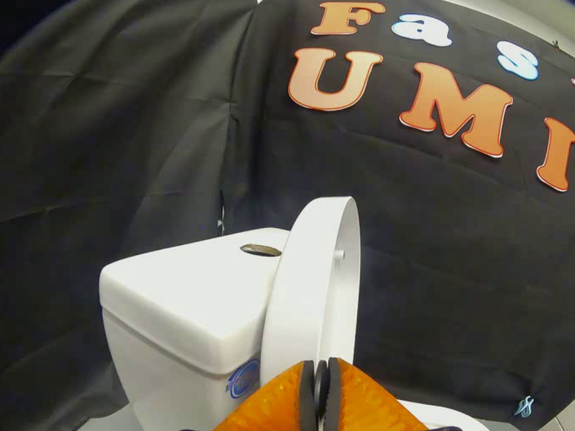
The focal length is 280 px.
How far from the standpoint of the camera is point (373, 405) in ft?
0.257

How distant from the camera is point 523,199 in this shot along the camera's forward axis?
69.5 centimetres

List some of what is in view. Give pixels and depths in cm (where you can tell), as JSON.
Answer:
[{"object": "flush button", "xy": [259, 250]}, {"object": "tank", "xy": [186, 311]}, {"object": "black cloth wall", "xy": [481, 278], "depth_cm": 74.3}, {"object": "toilet lid", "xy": [312, 285]}]

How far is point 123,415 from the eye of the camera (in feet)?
1.404

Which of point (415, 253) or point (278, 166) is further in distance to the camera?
point (278, 166)

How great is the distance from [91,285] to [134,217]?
0.315m

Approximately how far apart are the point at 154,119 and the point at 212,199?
1.452ft

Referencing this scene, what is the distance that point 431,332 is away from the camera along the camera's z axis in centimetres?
79.7

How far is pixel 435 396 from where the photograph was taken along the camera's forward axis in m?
0.753

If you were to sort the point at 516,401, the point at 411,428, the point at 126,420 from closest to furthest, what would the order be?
the point at 411,428 → the point at 126,420 → the point at 516,401

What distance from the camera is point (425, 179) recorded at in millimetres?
831

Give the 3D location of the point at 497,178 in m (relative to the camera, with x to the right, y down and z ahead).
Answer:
(0.699, -0.177, 0.733)

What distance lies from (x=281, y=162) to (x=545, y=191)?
1.001 m

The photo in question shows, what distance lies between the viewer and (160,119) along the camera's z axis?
88.2 cm

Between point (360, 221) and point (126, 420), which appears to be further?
point (360, 221)

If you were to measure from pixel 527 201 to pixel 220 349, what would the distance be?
3.393ft

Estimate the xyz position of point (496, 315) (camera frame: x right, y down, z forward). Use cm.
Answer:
(73.6, 38.0, 70.7)

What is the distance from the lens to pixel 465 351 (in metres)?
0.735
